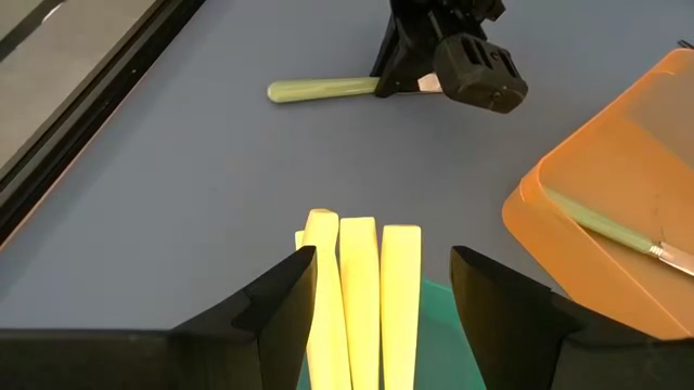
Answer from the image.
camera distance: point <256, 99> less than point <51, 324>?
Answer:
nope
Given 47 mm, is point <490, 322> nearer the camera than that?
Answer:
nope
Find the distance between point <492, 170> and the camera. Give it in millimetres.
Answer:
286
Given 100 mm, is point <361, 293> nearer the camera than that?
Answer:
nope
